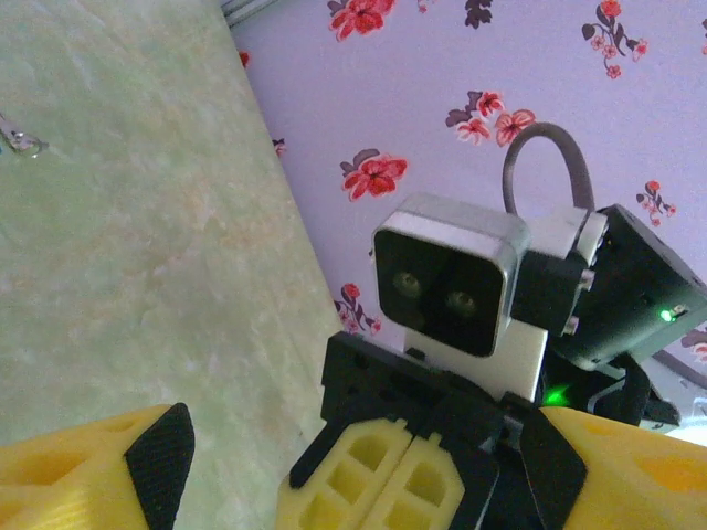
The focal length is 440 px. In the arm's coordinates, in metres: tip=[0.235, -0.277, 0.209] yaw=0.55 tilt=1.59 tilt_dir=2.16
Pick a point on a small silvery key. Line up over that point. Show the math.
Small silvery key: pixel (25, 144)
Where the gripper would land: left of the picture
Gap right in the picture ~ -0.107 m, after correcting for the viewing angle (in raw pixels, the point is right of the landing spot)
Gap up in the picture ~ 0.202 m
Picture right, in the arm's axes = (cos(yaw), sin(yaw)) = (cos(0.55), sin(0.55)) = (0.853, 0.523)
Picture up, in the arm's axes = (-sin(yaw), cos(yaw)) = (-0.523, 0.853)
Move = gap right * picture right + gap up * picture up = -0.107 * (0.853, 0.523) + 0.202 * (-0.523, 0.853) = (-0.197, 0.116) m
New position = tip + move = (0.235, -0.277) + (-0.197, 0.116) = (0.038, -0.161) m
Distance to move = sqrt((-0.197)**2 + 0.116**2) = 0.229 m
Lined up already (within 0.02 m)? 0.229 >= 0.02, so no
